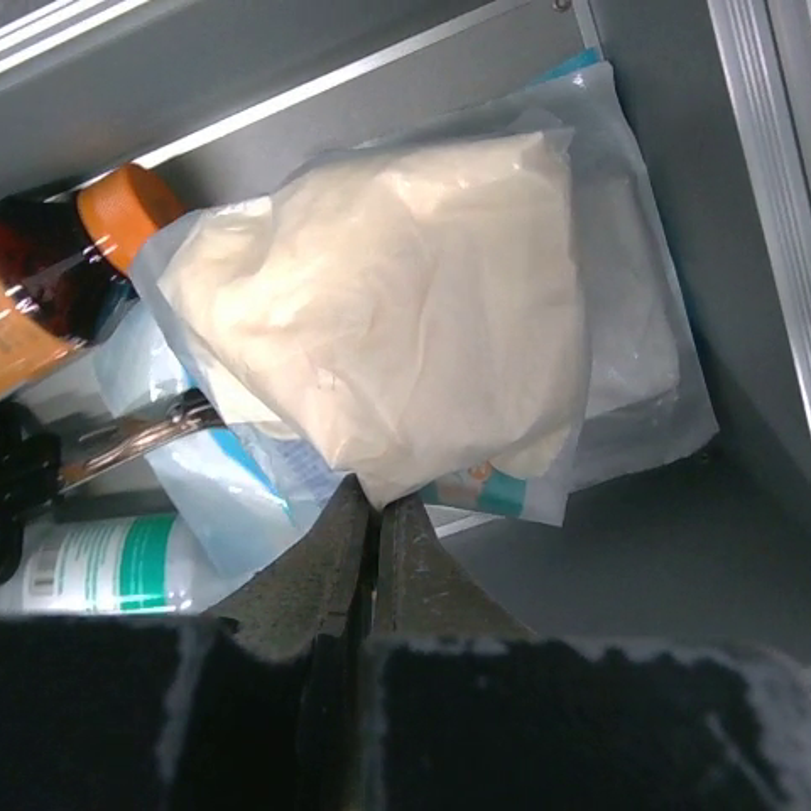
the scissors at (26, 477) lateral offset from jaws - 11.6 cm left
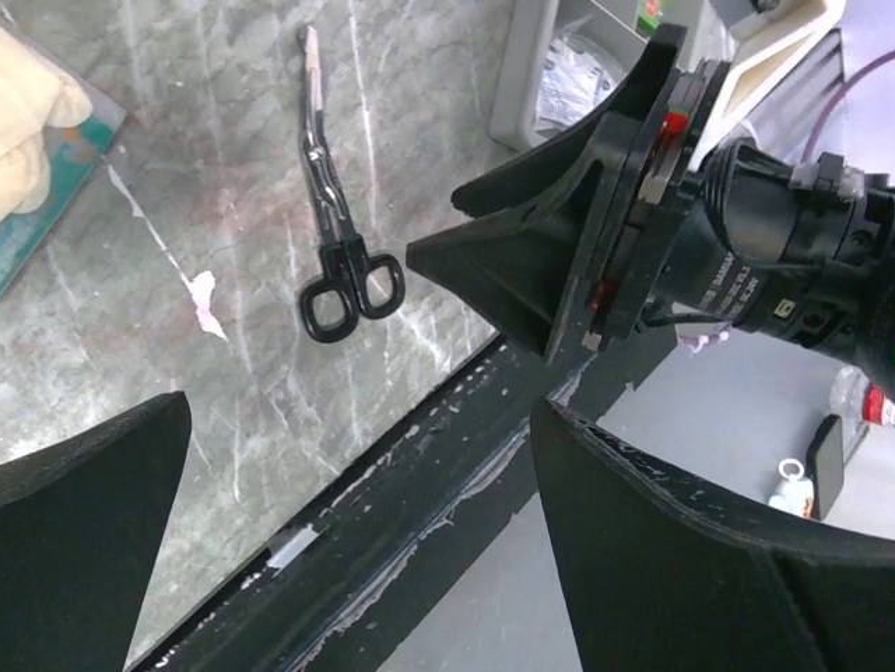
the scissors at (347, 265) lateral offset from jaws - 1.3 cm left
